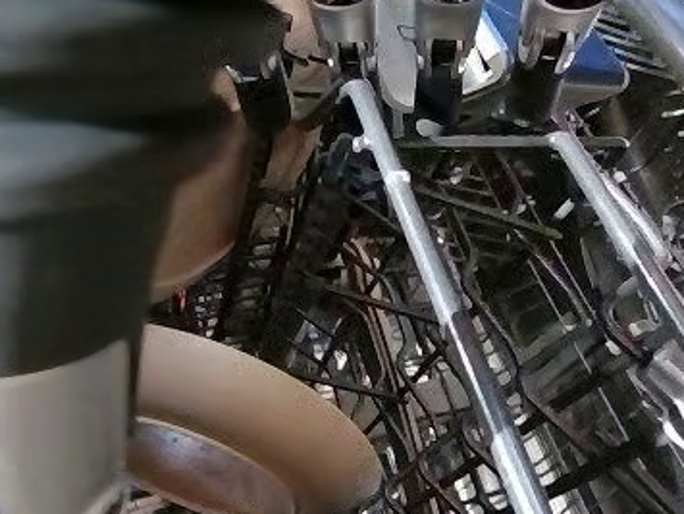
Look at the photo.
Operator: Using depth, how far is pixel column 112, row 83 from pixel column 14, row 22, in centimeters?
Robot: 0.8 centimeters
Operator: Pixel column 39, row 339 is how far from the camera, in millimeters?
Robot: 63 millimeters
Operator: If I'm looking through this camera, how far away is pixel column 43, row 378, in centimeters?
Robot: 6.6 centimeters
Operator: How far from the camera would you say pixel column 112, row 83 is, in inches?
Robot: 2.1 inches
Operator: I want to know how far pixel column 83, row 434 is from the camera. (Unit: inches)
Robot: 2.9 inches
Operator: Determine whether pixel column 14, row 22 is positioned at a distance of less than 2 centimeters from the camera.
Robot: no
